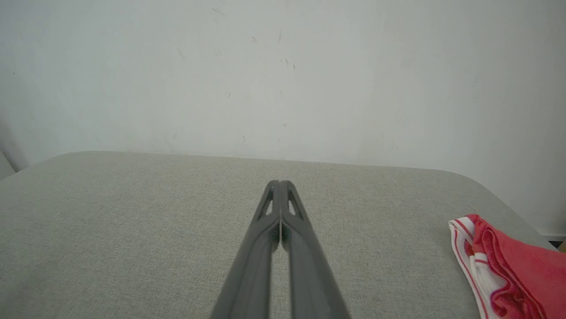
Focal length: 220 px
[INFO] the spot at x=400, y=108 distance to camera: 0.550 meters
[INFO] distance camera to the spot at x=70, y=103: 0.706 meters
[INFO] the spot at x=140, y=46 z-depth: 0.585 meters
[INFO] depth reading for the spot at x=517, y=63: 0.462 meters
